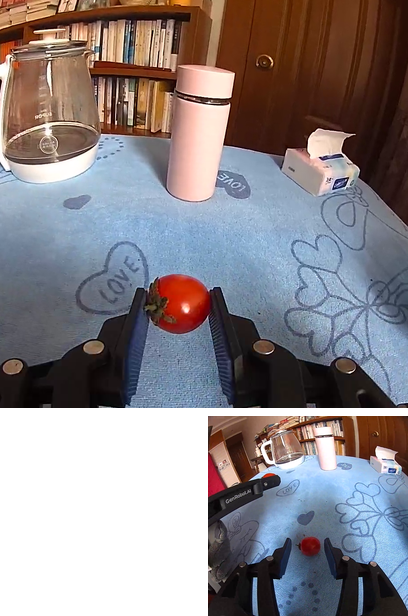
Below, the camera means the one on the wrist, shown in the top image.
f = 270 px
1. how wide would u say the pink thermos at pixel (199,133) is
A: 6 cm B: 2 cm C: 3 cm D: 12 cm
A
